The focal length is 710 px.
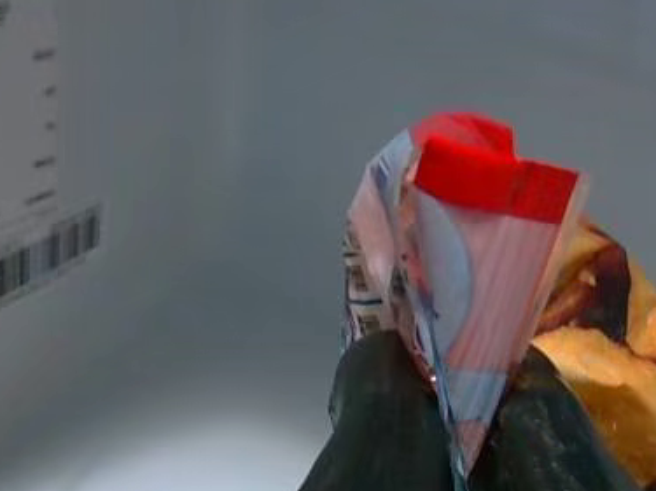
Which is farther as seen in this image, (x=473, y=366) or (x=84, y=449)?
(x=84, y=449)

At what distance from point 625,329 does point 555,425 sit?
4.8 cm

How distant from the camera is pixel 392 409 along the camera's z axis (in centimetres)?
6.8

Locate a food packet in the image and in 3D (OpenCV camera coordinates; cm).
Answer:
(534, 310), at (2.1, 0.7, 7.2)

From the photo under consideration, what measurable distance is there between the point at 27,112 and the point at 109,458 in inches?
4.00

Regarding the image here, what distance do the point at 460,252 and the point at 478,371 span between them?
1.2cm

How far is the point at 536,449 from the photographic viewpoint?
0.06 metres

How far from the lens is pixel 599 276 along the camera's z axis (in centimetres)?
10.7

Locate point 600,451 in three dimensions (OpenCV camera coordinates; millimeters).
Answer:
(26, 20, 65)

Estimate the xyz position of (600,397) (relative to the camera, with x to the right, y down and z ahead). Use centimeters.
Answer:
(4.0, 2.2, 10.0)

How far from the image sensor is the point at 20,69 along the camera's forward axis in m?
0.19

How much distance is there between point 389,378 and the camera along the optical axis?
7.2 centimetres

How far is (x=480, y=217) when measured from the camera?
0.229 feet

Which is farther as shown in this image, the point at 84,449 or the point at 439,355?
the point at 84,449

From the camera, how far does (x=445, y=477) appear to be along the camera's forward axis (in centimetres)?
6.3

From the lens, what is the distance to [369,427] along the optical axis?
6.7 centimetres
